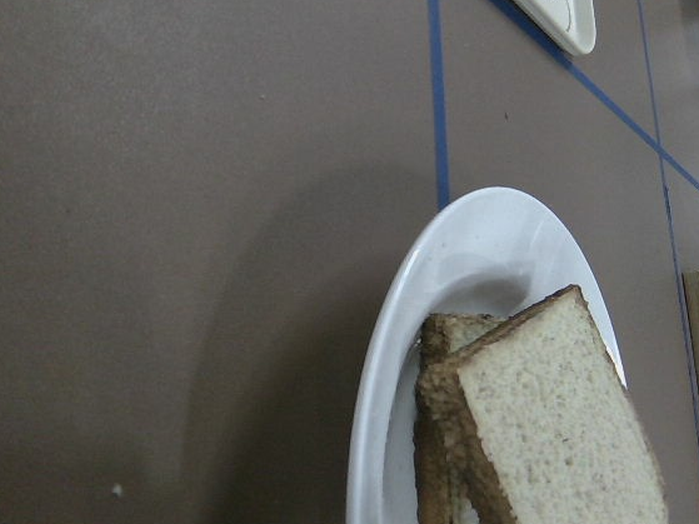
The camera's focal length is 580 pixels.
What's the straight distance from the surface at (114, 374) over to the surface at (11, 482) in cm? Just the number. 3.1
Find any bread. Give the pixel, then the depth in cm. (555, 452), 17.5 cm
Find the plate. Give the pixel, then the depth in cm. (479, 231), 19.7 cm
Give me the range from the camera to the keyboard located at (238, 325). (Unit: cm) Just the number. not visible
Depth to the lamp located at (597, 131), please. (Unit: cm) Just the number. not visible
